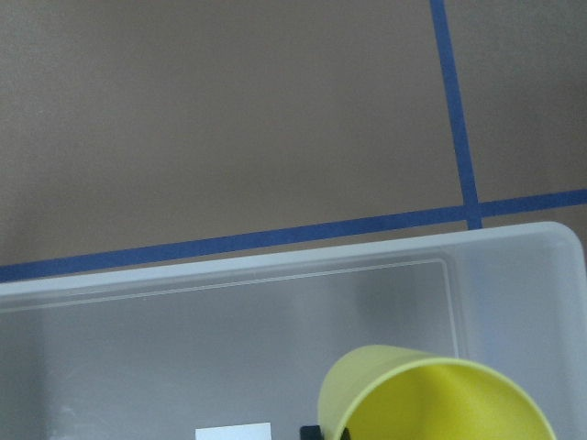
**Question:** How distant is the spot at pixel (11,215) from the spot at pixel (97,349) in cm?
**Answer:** 9.8 centimeters

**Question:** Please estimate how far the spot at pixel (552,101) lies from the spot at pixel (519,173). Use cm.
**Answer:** 5.7 centimeters

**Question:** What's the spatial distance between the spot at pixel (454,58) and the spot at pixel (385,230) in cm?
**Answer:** 12.7 centimeters

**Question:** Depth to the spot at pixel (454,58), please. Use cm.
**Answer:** 28.9 centimeters

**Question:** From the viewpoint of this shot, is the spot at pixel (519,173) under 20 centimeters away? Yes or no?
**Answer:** No

